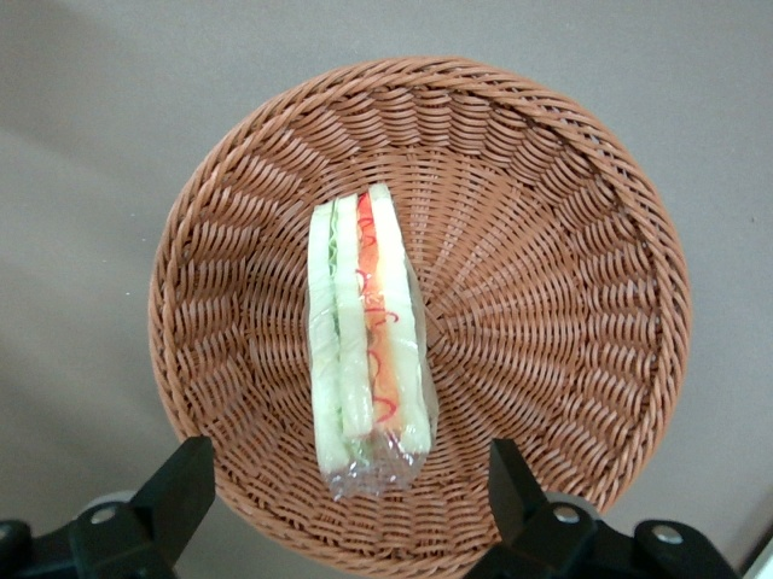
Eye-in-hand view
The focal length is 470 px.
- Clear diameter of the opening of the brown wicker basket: 27.0 cm
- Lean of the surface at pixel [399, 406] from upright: 55°
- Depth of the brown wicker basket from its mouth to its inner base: 4.6 cm
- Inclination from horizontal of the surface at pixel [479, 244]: 5°
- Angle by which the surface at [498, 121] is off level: 63°
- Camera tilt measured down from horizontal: 80°
